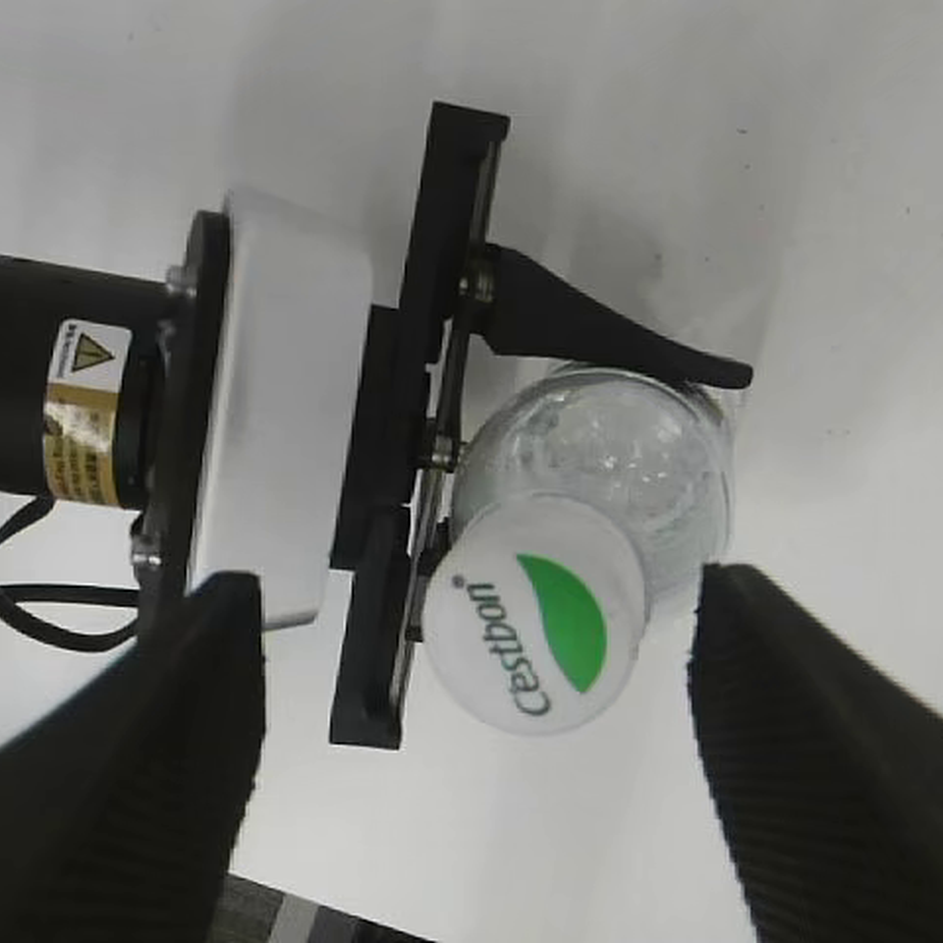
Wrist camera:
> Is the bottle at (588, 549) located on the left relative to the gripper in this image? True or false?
False
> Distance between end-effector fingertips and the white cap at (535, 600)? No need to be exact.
1 cm
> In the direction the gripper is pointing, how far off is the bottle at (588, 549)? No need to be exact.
1 cm
